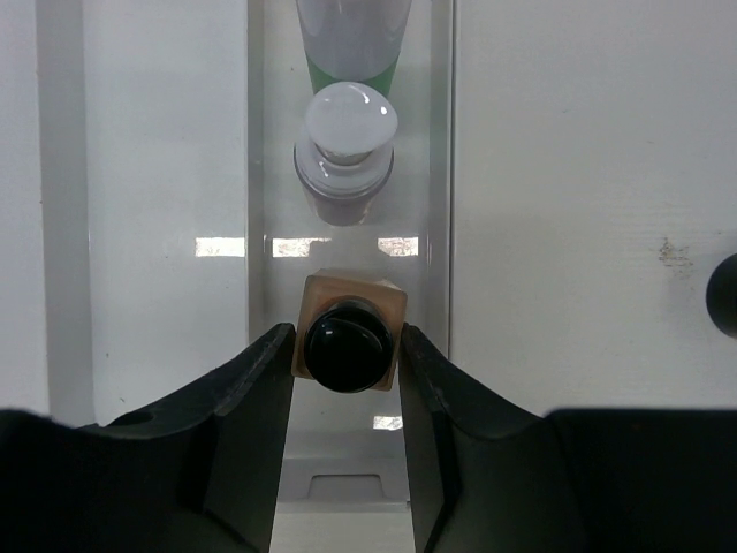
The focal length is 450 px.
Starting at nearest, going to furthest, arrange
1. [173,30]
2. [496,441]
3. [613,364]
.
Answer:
[496,441] < [173,30] < [613,364]

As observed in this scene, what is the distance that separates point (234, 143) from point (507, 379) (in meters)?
0.17

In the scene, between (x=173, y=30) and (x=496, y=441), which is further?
(x=173, y=30)

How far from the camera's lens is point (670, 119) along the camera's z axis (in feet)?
0.71

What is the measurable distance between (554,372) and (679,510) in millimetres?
207

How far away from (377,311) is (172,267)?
11.8 centimetres

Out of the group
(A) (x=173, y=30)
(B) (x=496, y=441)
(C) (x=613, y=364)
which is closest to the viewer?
(B) (x=496, y=441)

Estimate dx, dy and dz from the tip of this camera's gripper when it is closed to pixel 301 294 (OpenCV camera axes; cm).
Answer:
(-2.4, -1.2, 6.0)

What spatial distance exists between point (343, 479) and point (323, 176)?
0.494ft

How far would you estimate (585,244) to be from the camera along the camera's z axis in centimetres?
21.8

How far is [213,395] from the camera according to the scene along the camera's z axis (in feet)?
0.28

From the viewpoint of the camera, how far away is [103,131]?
0.661 ft

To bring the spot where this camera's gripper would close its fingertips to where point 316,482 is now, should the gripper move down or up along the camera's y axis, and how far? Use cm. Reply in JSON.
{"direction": "down", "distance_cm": 7.6}

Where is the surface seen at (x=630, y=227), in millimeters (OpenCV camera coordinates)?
(131, -28, 219)

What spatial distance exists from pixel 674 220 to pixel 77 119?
28.6 cm

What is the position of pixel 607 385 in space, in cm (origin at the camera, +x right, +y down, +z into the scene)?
(12.2, 5.0, 22.3)

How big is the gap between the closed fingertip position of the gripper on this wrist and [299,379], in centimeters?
7.3

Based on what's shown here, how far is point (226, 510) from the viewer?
0.244ft

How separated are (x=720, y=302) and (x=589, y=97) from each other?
4.66 inches

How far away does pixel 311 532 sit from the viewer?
22.0 cm

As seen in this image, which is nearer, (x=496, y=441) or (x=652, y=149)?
(x=496, y=441)

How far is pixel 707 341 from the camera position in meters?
0.22

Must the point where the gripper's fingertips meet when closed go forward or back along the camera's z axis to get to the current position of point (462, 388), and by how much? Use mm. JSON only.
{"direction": "back", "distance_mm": 59}

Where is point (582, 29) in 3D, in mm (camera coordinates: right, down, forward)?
(104, -122, 212)

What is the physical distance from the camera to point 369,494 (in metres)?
0.21

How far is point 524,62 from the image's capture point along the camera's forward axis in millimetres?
212
